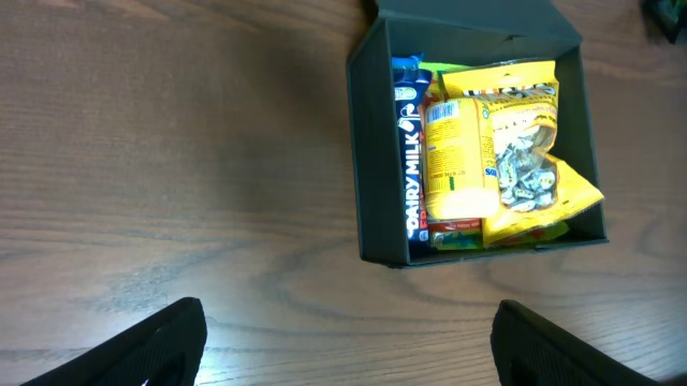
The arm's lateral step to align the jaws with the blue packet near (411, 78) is 5.1 centimeters to the right.
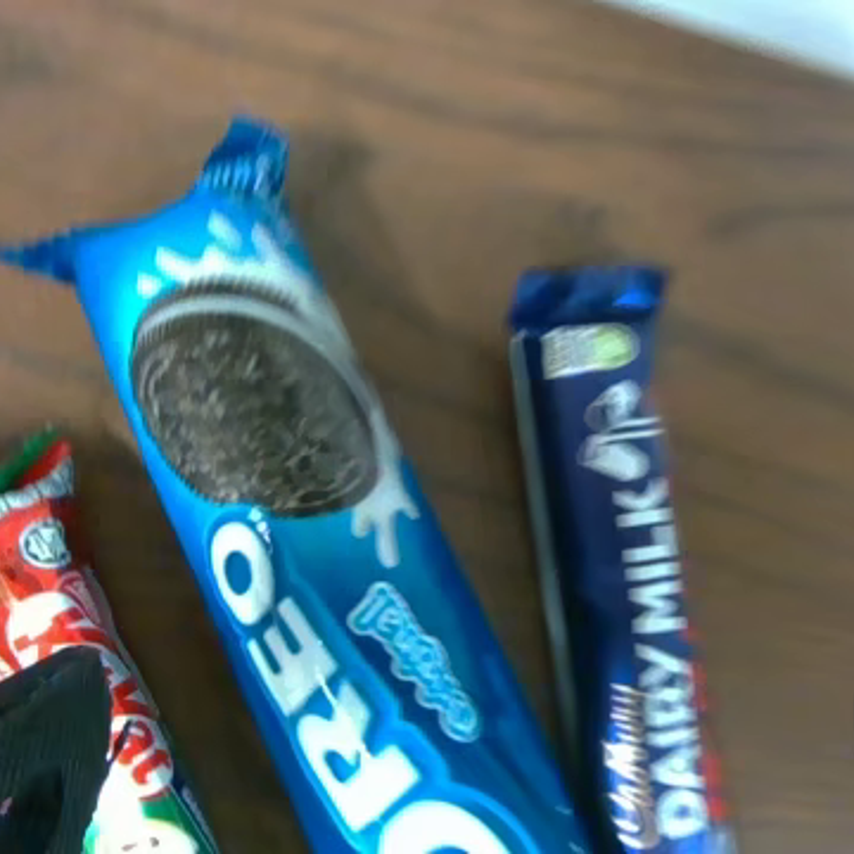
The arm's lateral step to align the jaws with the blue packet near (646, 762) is 3.6 centimeters to the right.
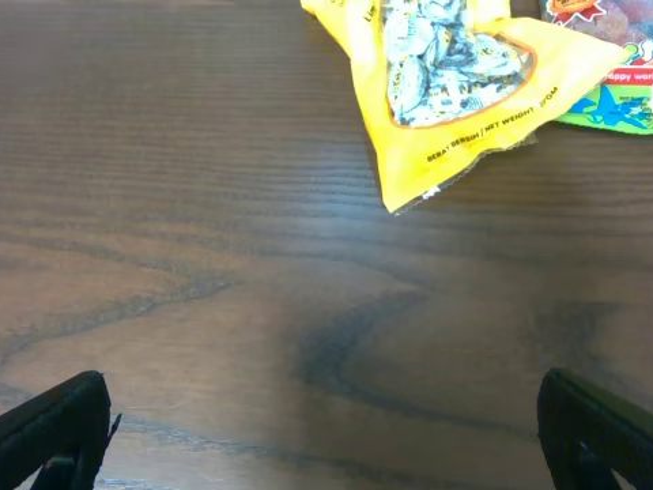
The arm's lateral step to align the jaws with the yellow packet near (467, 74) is 6.3 centimeters to the right.
